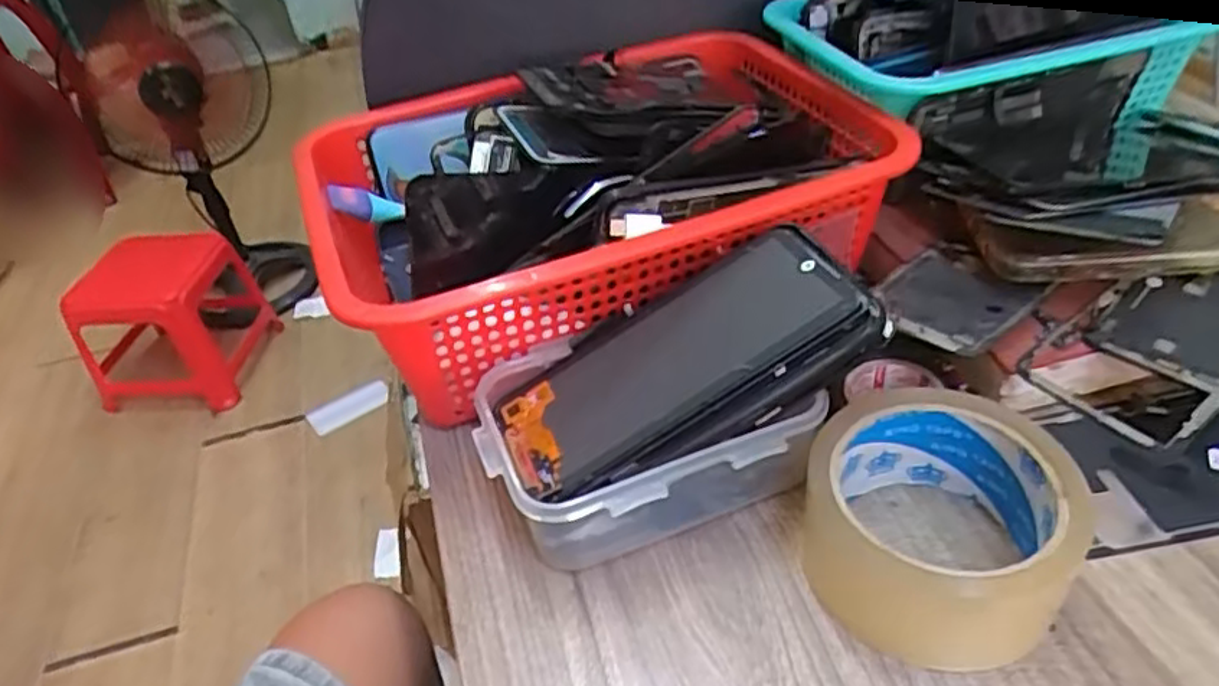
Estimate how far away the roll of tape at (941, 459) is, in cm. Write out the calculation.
Endpoints: (798, 531), (1095, 531)
True size: about 11.5 cm
Size in pixels = 1095 - 798 = 297 px
Focal length: about 810 px
Distance from the camera = focal length * true size / size in pixels = 810 * 11.5 / 297 = 31.4 cm
